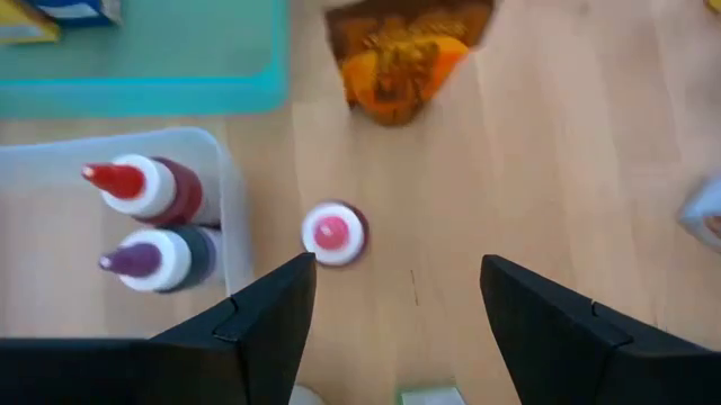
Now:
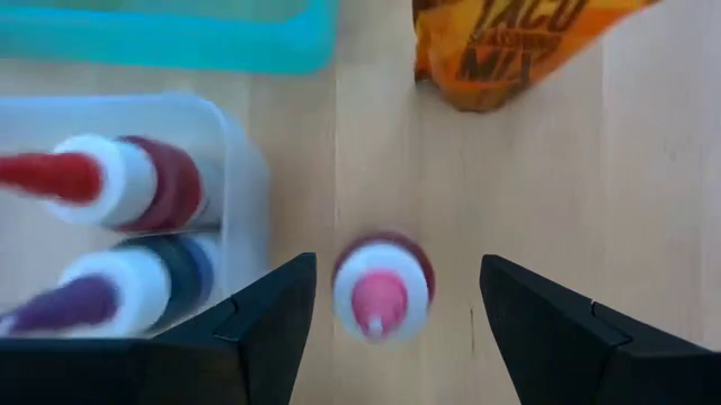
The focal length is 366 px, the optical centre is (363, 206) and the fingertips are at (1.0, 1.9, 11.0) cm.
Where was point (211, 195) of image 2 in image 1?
[209, 199]
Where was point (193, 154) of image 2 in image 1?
[196, 171]
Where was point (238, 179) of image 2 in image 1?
[229, 186]
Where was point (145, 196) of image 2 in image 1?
[168, 197]
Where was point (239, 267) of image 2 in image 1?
[234, 255]
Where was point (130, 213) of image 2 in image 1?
[158, 208]
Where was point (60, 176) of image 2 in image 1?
[120, 180]
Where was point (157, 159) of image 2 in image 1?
[175, 172]
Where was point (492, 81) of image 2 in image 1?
[399, 102]
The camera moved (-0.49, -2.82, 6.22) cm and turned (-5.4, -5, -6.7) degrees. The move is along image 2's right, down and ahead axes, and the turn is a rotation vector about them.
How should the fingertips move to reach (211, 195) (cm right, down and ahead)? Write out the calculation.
Match in image 1: (209, 199)
Lens distortion: small
Without the rotation = (209, 199) rotated by (5.4, 5, 6.7) degrees = (248, 149)
Parallax in y = 149 - 195 = -46 px
Pixels from centre = 149 - 206 = -57 px
Depth = (focal length · move down - pixels from centre · move ahead) / parallax = (366 · (-2.82) - (-57) · 6.22) / (-46) = (-1032.12 - (-354.54)) / (-46) = -677.58 / (-46) = 14.7 cm
Right of the camera = (x - centre x) · depth / focal length = (211 - 363) · 14.7 / 366 = -6.1 cm
Down from the camera = (y - centre y) · depth / focal length = (195 - 206) · 14.7 / 366 = -0.4 cm
From the fingertips = (right, down, depth) - fingertips = (-6.1, -0.4, 14.7) - (1.0, 1.9, 11.0) = (-7.1, -2.3, 3.7) cm
Between the fingers? no
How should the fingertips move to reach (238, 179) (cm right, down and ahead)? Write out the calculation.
Match in image 1: (229, 186)
Lens distortion: small
Without the rotation = (229, 186) rotated by (5.4, 5, 6.7) degrees = (268, 139)
Parallax in y = 139 - 179 = -40 px
Pixels from centre = 139 - 206 = -67 px
Depth = (focal length · move down - pixels from centre · move ahead) / parallax = (366 · (-2.82) - (-67) · 6.22) / (-40) = (-1032.12 - (-416.74)) / (-40) = -615.38 / (-40) = 15.4 cm
Right of the camera = (x - centre x) · depth / focal length = (238 - 363) · 15.4 / 366 = -5.3 cm
Down from the camera = (y - centre y) · depth / focal length = (179 - 206) · 15.4 / 366 = -1.1 cm
From the fingertips = (right, down, depth) - fingertips = (-5.3, -1.1, 15.4) - (1.0, 1.9, 11.0) = (-6.3, -3.0, 4.4) cm
Between the fingers? no
